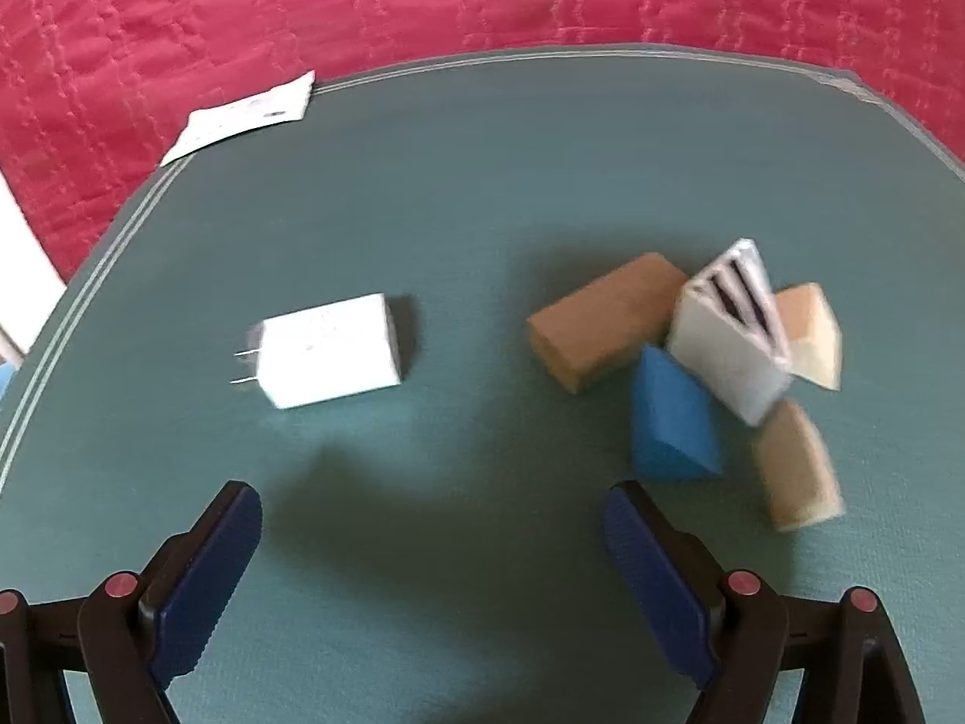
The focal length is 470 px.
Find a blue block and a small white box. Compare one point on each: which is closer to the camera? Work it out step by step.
Blue block: at (672, 418), depth ~ 11.1 cm
Small white box: at (323, 352), depth ~ 14.7 cm
Compare the depths: 11.1 < 14.7
Closer: blue block
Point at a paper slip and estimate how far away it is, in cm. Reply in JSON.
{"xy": [285, 103], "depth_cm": 37.6}
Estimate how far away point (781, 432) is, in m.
0.105
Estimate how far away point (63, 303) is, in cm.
25.1
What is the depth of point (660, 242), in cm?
18.4
